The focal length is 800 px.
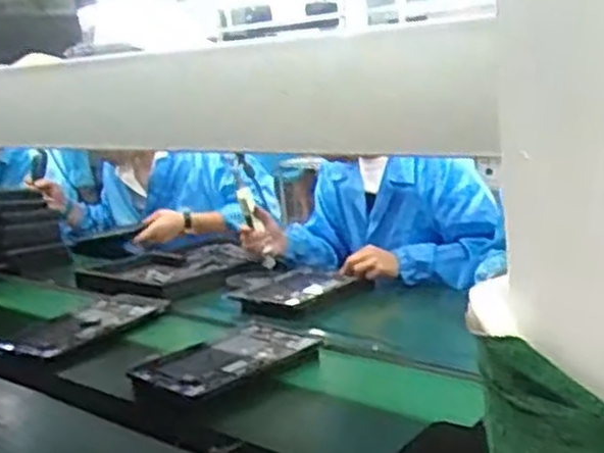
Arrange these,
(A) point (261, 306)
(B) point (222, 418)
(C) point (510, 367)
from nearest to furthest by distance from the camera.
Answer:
1. (C) point (510, 367)
2. (B) point (222, 418)
3. (A) point (261, 306)

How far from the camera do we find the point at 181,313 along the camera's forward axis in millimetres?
1532

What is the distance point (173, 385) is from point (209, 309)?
43.8cm

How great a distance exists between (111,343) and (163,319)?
11.4 cm

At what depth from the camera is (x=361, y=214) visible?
182.8 centimetres

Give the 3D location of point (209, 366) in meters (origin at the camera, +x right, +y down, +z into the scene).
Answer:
(-0.144, 0.219, 1.262)

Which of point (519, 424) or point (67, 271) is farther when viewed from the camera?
point (67, 271)

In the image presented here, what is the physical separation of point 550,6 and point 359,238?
1.591 metres

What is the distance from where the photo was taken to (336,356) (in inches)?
50.79

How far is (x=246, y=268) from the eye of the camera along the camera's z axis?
5.660ft

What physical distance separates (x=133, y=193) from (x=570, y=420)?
2523 millimetres

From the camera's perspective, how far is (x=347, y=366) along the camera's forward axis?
1.299 metres

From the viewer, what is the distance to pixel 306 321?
1.526m

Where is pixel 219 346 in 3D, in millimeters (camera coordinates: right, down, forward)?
(-132, 194, 1306)

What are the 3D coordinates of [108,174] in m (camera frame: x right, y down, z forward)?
(-0.616, -0.164, 2.594)

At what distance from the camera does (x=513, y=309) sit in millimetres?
242

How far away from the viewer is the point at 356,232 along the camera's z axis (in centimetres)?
183.4

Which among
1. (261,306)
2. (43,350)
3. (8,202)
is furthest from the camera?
(8,202)

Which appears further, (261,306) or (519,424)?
(261,306)

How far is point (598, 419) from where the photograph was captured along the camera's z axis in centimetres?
22.4

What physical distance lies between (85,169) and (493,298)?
97.41 inches

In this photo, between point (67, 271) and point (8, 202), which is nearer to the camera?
point (67, 271)

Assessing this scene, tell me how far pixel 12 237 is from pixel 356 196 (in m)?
0.916
